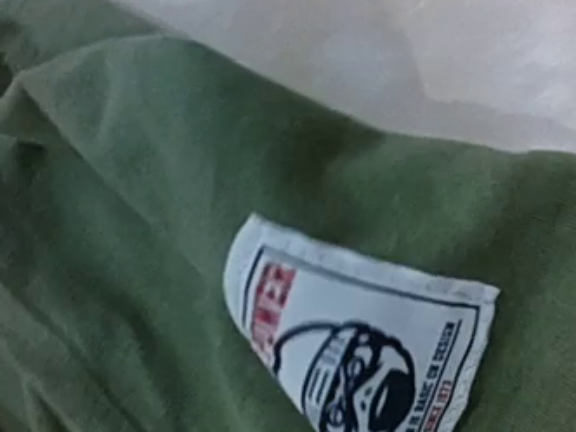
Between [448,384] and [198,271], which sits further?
[198,271]

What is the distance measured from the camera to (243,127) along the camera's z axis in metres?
0.110

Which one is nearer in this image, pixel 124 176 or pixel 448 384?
pixel 448 384

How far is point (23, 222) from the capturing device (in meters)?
0.152

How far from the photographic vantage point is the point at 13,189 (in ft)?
0.510

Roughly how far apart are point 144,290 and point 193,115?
4.1cm

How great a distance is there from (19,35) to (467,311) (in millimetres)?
151

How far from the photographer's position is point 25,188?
0.505 feet

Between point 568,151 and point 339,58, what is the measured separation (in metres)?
0.048

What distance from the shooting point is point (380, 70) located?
10.8 centimetres

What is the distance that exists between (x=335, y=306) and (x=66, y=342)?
0.249 ft

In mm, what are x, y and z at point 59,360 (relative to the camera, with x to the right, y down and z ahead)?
(-57, 36, 137)

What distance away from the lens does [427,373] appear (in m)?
0.090

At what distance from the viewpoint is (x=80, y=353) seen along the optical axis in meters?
0.134

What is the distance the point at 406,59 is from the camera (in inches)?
4.15

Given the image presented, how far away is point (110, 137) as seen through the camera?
12.9cm

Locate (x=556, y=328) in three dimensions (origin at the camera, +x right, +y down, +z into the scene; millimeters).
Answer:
(40, 17, 82)

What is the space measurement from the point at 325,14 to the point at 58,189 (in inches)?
3.24

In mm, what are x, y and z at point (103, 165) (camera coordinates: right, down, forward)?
(-43, -11, 132)

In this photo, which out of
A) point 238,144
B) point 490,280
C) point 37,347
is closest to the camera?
point 490,280

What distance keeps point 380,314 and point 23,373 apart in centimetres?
10.4

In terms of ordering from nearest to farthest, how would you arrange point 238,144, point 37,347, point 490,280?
point 490,280
point 238,144
point 37,347

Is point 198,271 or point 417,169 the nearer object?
point 417,169
